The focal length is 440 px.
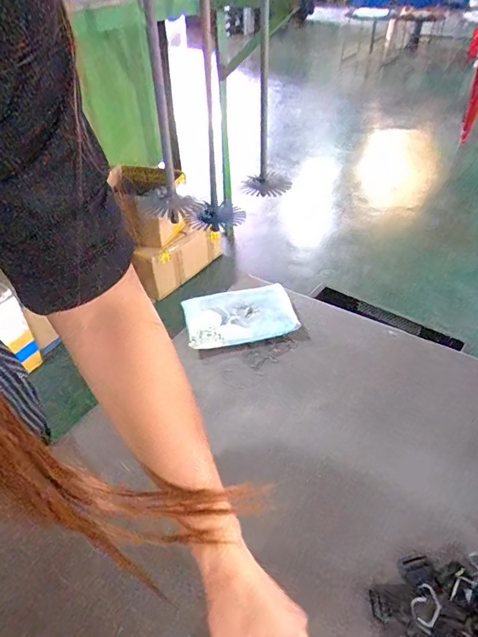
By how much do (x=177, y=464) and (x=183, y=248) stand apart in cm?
143.3

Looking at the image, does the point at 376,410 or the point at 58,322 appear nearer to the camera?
the point at 58,322

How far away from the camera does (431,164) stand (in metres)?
2.489

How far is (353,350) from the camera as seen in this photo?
63.8 centimetres

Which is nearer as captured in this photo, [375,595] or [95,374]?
[95,374]

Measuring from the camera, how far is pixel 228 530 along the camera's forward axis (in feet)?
1.012

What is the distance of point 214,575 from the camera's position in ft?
0.996

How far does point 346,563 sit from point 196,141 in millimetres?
1314

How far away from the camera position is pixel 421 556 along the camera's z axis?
1.347ft

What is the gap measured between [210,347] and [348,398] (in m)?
0.201

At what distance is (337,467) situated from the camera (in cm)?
49.7

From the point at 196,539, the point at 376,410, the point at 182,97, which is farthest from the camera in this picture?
the point at 182,97

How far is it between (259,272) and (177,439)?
171.4cm

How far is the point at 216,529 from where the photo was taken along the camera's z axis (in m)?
0.307

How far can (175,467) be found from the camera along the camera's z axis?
1.055 feet

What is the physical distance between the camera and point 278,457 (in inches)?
20.05

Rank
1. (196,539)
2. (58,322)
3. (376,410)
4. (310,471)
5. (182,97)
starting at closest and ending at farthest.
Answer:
1. (196,539)
2. (58,322)
3. (310,471)
4. (376,410)
5. (182,97)

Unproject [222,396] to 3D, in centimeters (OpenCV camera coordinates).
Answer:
(-2.2, 10.1, 57.0)

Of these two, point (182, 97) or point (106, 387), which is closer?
point (106, 387)

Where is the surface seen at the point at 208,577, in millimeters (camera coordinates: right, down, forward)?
(-21, 180, 305)

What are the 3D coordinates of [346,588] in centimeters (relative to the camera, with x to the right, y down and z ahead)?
(9.8, 24.6, 39.9)

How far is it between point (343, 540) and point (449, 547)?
0.098 m

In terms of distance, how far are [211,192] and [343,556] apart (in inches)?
47.83
